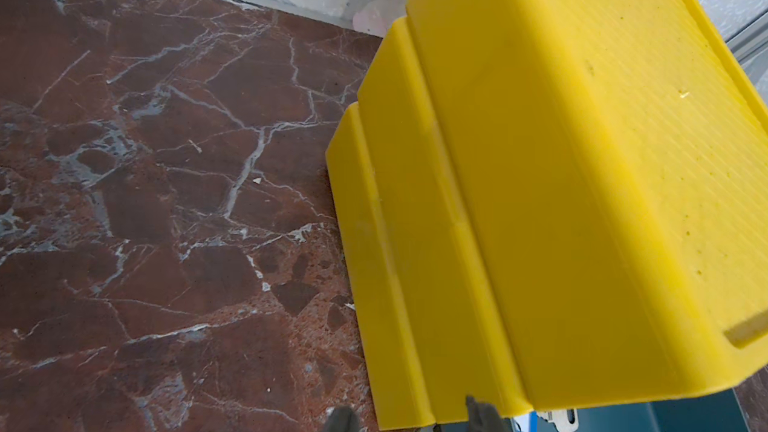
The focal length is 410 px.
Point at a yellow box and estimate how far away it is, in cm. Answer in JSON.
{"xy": [599, 244], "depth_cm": 12.9}
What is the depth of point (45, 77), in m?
0.275
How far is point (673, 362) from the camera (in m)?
0.111
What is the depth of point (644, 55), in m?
0.187
